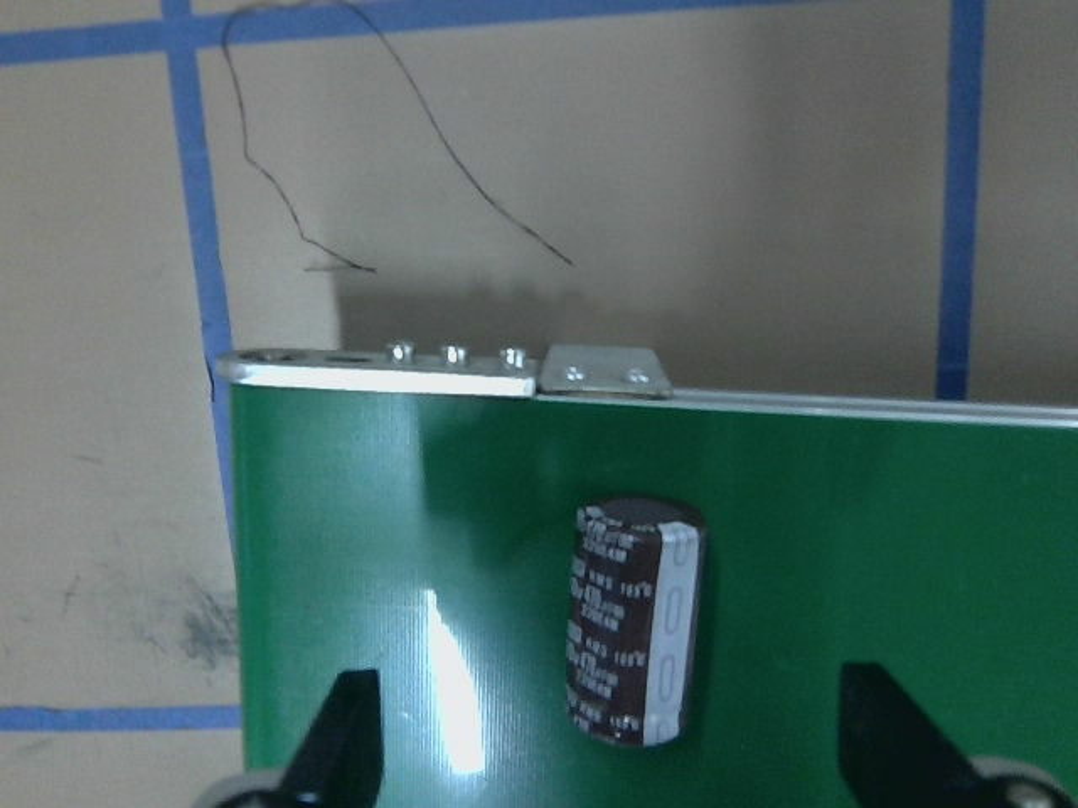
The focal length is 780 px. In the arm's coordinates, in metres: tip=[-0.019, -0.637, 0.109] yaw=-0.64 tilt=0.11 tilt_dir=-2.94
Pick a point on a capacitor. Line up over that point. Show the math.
Capacitor: pixel (637, 556)
Spot straight below the gripper: (603, 612)
Gap right in the picture ≈ 0.008 m
Gap up in the picture ≈ 0.016 m
Picture right, in the arm's axes = (cos(yaw), sin(yaw)) = (cos(-0.64), sin(-0.64)) = (0.802, -0.597)
Picture up, in the arm's axes = (-sin(yaw), cos(yaw)) = (0.597, 0.802)
Move = gap right × picture right + gap up × picture up = 0.008 × (0.802, -0.597) + 0.016 × (0.597, 0.802) = (0.016, 0.008) m
Goal = tip + move = (-0.019, -0.637) + (0.016, 0.008) = (-0.003, -0.629) m
Distance to move = √(0.016² + 0.008²) = 0.018 m
Already lined up (within 0.02 m)? 0.018 < 0.02, so yes
